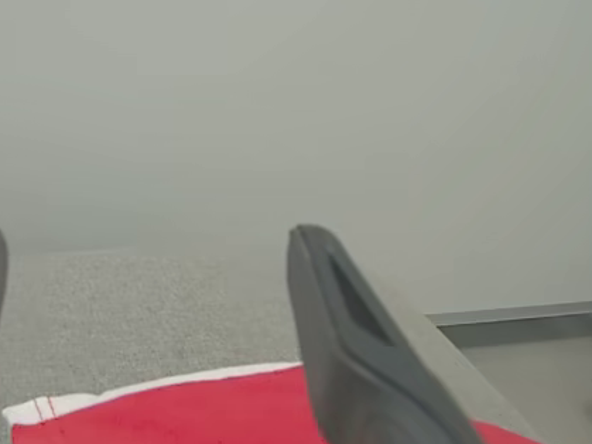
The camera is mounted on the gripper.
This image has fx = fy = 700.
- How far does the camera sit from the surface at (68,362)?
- Close to 335 mm.
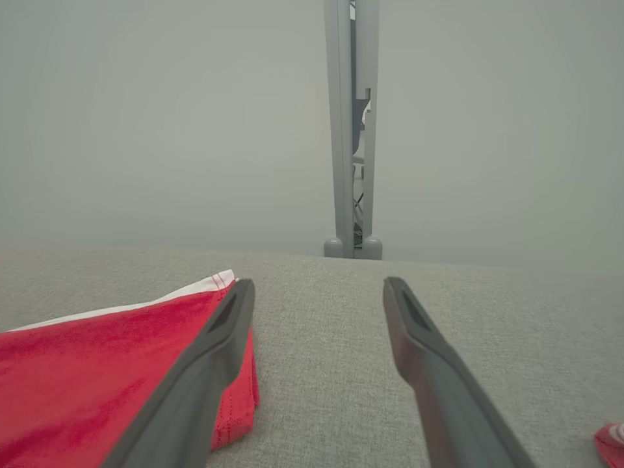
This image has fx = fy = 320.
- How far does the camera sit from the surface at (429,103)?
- Close to 526 mm.
